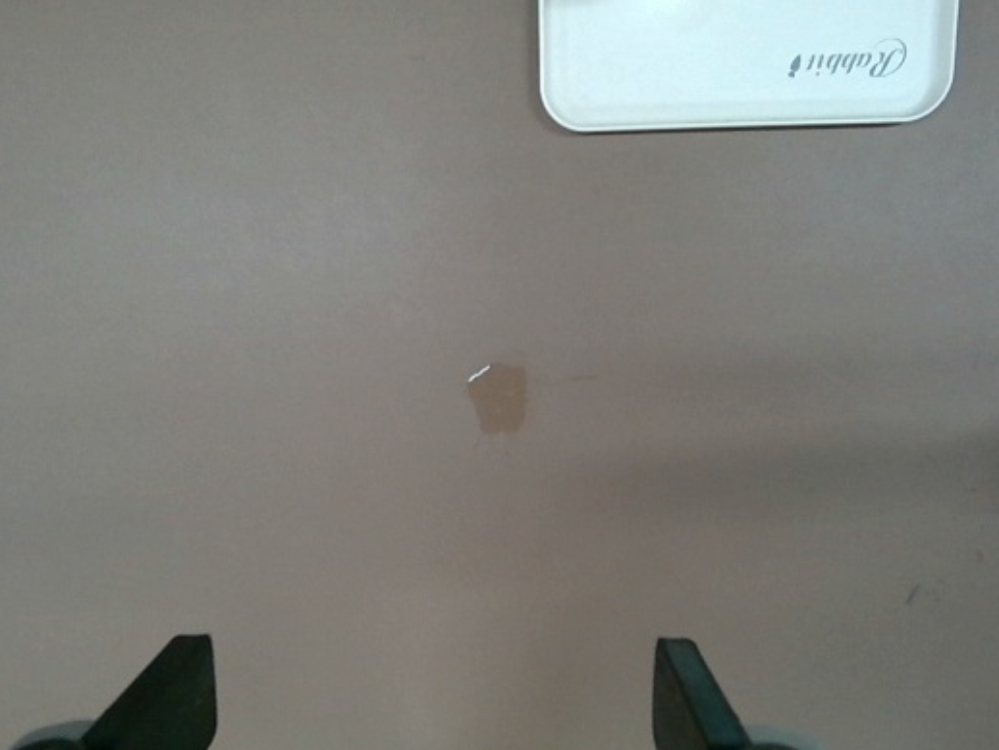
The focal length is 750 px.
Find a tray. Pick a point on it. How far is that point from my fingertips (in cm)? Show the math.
Where the fingertips would meet: at (433, 683), depth ≈ 16.4 cm
Tray: at (783, 95), depth ≈ 56.8 cm
Forward = object depth - fingertip depth = 56.8 - 16.4 = 40.4 cm
Right of the fingertips ≈ 24.2 cm
Down from the fingertips ≈ -29.6 cm
Total distance = √(forward² + right² + down²) = √(40.4² + 24.2² + (-29.6)²) = 55.6 cm
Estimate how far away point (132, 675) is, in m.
0.67
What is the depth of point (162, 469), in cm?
64.1
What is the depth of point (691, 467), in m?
0.62
